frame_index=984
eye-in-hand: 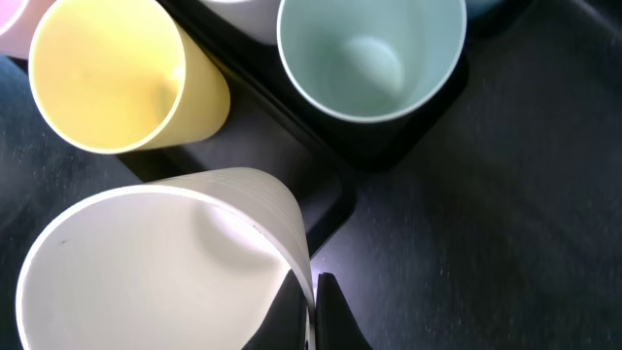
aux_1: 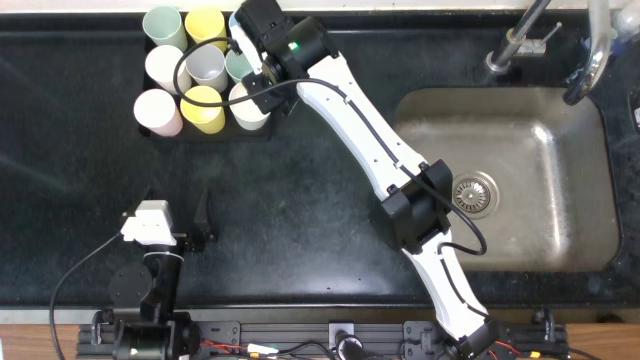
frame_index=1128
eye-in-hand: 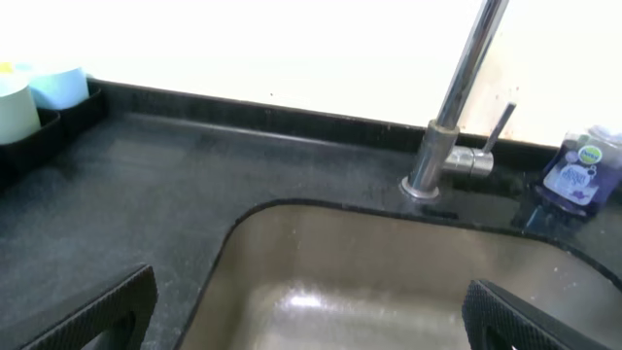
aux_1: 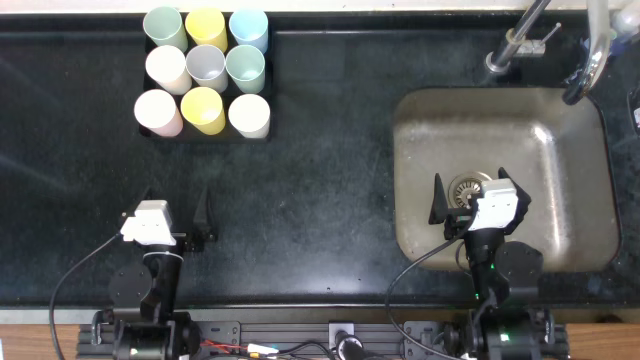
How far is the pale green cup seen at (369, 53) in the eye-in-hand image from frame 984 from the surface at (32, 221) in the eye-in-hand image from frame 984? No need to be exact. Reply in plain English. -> ~29 cm
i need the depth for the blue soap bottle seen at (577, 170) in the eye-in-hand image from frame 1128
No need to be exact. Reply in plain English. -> I'd estimate 41 cm.
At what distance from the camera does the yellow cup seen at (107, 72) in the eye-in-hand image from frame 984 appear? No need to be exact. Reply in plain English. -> It's roughly 18 cm from the lens.
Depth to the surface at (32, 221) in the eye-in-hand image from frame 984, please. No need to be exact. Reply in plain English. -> It's about 25 cm away.
